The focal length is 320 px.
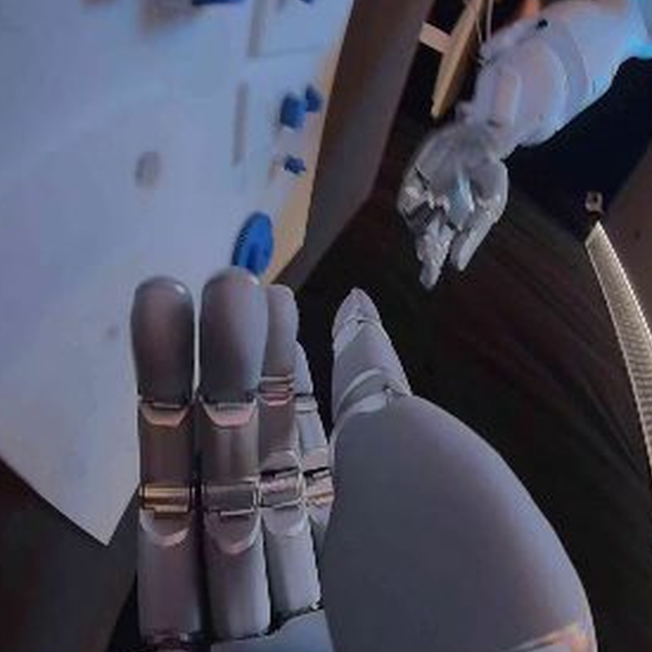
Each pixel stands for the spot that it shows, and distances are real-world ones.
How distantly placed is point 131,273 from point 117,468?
0.124 m

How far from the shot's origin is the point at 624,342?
5.696ft

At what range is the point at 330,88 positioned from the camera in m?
0.336

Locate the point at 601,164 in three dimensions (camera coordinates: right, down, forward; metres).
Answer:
(2.437, -1.377, 2.187)

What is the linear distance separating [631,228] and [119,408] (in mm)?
3302

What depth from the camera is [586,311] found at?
1.676m

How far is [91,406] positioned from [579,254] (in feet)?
10.402

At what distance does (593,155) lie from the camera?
7.164 feet

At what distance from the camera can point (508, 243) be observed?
66.78 inches

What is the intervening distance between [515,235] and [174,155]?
2.104 m

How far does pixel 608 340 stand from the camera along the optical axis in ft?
5.223

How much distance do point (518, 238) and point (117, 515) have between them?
7.171 feet

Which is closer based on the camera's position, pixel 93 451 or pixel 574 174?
pixel 93 451

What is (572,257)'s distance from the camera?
6.935 feet

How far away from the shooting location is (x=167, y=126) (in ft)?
0.530

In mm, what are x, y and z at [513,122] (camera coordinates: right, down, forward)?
(181, -179, 276)

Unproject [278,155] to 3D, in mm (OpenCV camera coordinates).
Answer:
(-47, -131, 297)

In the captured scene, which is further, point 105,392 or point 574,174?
point 574,174

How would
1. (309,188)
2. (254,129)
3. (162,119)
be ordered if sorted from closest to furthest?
(162,119)
(254,129)
(309,188)

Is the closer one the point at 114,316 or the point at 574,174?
the point at 114,316

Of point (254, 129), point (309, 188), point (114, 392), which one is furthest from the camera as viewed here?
point (309, 188)

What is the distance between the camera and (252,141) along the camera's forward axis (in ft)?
0.815

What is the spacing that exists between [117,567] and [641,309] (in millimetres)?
2899
